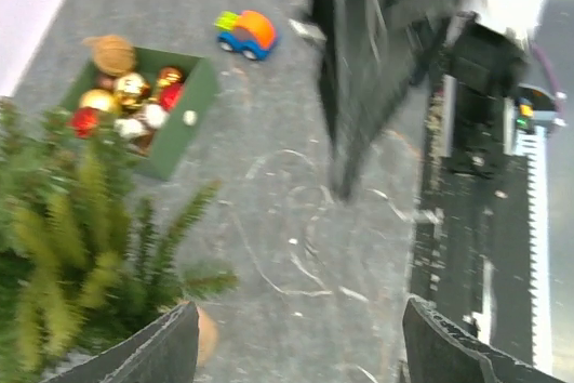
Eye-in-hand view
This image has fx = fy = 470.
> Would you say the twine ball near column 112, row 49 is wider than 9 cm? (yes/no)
no
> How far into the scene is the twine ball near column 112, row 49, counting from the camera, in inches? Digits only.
27.0
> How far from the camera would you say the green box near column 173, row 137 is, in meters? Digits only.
0.663
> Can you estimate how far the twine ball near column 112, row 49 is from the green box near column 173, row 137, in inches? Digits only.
6.7
